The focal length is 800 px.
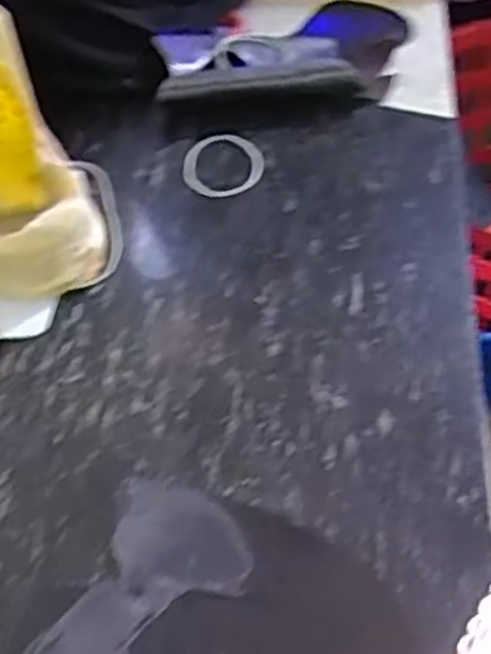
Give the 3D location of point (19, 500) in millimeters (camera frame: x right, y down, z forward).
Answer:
(-111, 85, 380)

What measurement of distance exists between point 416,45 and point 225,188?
24.2 centimetres

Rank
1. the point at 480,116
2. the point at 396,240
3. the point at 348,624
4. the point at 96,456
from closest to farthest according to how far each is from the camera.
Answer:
the point at 348,624
the point at 96,456
the point at 396,240
the point at 480,116

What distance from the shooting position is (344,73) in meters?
0.57

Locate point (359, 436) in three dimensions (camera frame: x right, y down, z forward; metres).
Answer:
(0.056, 0.055, 0.401)

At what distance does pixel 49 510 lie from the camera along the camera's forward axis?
1.234 ft

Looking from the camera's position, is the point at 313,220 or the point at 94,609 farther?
the point at 313,220

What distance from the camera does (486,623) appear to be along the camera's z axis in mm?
223

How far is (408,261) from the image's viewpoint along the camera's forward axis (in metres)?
0.48

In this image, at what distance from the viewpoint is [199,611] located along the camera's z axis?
0.34 m

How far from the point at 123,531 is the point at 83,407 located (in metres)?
0.08

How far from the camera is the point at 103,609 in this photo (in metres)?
0.34

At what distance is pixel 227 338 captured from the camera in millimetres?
444

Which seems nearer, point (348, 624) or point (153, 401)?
point (348, 624)

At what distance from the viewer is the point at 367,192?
518 mm

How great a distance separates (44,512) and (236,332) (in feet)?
0.48

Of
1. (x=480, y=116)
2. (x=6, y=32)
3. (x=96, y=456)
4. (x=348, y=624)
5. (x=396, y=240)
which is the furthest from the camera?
(x=480, y=116)

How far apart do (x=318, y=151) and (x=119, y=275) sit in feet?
0.55

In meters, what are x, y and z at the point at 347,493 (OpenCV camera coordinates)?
(0.048, 0.080, 0.380)

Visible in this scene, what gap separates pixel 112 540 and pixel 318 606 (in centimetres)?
9.8

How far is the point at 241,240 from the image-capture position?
1.631ft

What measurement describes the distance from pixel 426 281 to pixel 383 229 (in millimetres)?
51

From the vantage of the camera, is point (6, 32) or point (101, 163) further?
point (101, 163)
